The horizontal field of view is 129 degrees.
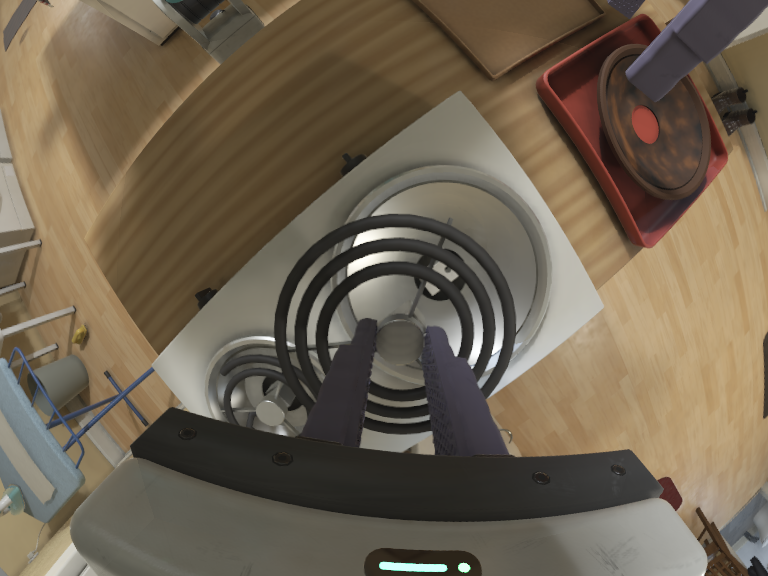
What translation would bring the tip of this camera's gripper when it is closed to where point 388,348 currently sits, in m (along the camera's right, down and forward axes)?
(-0.007, 0.004, -0.005)

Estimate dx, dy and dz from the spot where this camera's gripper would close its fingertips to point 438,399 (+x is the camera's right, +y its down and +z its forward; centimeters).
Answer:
(1.3, 1.4, -7.2)

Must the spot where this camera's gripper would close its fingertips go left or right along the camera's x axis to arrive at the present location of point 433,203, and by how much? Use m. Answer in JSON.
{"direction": "right", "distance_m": 0.032}

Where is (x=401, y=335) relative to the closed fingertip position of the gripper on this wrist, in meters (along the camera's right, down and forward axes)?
(0.001, -0.004, -0.007)

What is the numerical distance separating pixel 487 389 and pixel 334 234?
13.5 cm

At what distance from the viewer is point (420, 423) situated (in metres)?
0.215

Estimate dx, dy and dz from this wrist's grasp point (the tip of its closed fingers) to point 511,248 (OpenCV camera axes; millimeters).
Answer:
(102, -67, 77)

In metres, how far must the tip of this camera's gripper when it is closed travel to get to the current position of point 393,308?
0.105

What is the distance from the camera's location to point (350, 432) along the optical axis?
95 millimetres

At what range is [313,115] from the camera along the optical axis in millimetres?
321

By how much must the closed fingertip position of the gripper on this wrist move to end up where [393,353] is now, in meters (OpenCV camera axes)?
(-0.004, 0.007, -0.004)

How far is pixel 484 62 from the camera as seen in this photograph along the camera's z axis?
296 millimetres

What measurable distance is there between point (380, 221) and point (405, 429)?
0.443 ft

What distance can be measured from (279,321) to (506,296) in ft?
0.448

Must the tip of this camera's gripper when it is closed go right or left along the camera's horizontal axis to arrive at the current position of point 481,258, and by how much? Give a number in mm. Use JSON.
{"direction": "right", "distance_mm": 45}

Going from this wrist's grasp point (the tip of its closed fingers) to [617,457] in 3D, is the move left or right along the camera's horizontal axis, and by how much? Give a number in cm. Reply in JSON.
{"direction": "right", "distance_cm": 5.4}

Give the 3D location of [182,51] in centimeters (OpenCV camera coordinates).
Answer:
(-88.2, -103.5, 104.8)

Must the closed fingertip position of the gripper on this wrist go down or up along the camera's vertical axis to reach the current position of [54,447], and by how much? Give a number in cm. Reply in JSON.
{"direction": "down", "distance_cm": 34.0}

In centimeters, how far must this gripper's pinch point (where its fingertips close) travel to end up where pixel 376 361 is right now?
9.1

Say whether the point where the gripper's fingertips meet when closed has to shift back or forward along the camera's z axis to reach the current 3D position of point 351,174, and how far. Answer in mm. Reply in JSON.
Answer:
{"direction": "forward", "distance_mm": 59}
